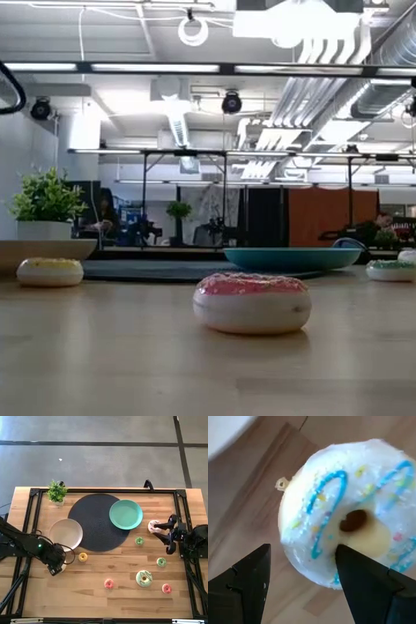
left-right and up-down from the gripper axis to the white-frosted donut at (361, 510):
right by 1.1 inches, up by 1.1 inches
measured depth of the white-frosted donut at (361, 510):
3.9 inches
